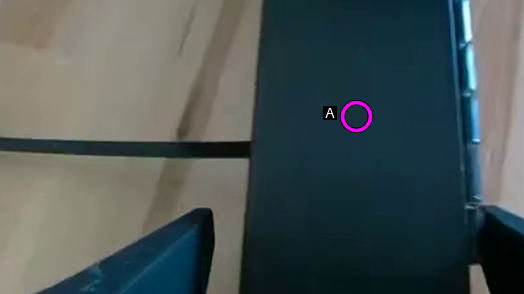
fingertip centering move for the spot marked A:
right: 0.002 m; up: 0.028 m
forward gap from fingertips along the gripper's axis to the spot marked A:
0.007 m
